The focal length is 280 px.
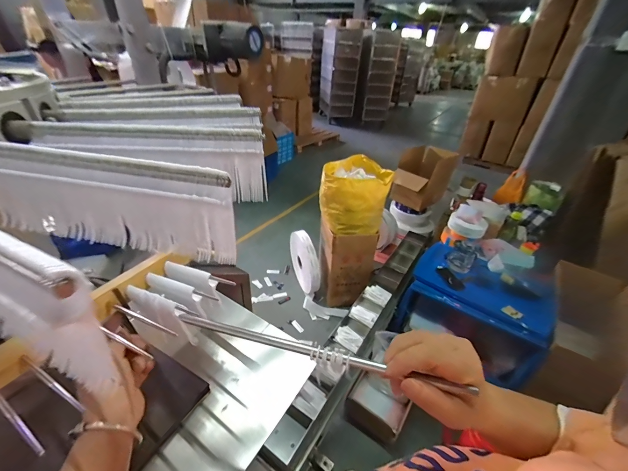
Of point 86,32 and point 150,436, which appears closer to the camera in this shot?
point 150,436

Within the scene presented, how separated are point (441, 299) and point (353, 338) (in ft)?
1.639

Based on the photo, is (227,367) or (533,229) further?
(533,229)

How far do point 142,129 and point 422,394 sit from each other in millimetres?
340

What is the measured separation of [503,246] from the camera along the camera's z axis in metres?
1.687

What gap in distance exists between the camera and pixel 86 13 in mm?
719

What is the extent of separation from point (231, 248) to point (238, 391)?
0.261 metres

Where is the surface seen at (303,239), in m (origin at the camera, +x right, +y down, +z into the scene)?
(-0.064, 0.021, 1.707)

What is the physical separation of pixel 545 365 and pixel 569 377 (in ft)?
0.281

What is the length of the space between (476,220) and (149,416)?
1.716 m

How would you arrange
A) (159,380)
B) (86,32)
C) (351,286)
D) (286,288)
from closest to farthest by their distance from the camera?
(159,380) < (86,32) < (351,286) < (286,288)

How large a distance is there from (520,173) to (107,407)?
7.691 feet

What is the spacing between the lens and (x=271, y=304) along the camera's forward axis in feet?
5.683

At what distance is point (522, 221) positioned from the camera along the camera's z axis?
1728 mm

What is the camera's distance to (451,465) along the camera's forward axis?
0.267 meters

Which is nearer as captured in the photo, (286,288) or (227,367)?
(227,367)

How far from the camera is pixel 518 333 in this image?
49.18 inches

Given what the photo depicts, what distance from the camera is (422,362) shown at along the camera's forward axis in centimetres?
22.5

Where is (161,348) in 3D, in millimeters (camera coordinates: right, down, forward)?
(-224, 167, 416)

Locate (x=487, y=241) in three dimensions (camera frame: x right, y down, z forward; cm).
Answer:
(103.2, 3.8, 168.5)

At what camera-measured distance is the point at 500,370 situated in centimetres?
151.0

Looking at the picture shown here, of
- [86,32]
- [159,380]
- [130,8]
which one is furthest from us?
[86,32]

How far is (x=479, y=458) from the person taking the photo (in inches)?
10.59
